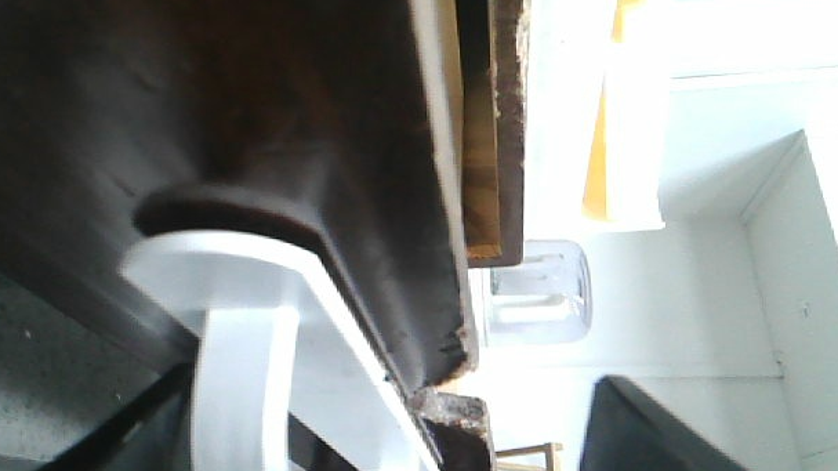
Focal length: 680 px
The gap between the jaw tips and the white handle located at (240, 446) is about 0.027m.
